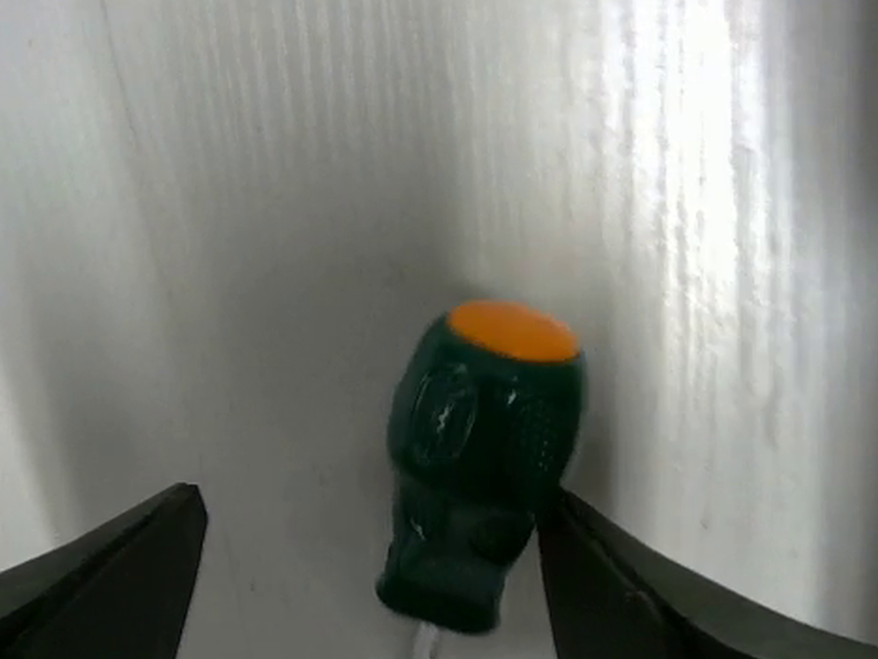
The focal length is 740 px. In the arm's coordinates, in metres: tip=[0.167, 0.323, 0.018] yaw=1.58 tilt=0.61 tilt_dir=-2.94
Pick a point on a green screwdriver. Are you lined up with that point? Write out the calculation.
Green screwdriver: at (475, 459)
Spot straight below the gripper: (376, 488)
Error right in the image ≈ 0.021 m
Error up in the image ≈ 0.018 m
Image right, in the arm's axes = (cos(yaw), sin(yaw)) = (cos(1.58), sin(1.58)) = (-0.009, 1.000)
Image up, in the arm's axes = (-sin(yaw), cos(yaw)) = (-1.000, -0.009)
Move = error right × image right + error up × image up = 0.021 × (-0.009, 1.000) + 0.018 × (-1.000, -0.009) = (-0.018, 0.021) m
Target = tip + move = (0.167, 0.323) + (-0.018, 0.021) = (0.149, 0.344) m
Distance to move = √((-0.018)² + 0.021²) = 0.028 m
Lined up (within 0.02 m)? 0.028 ≥ 0.02, so no
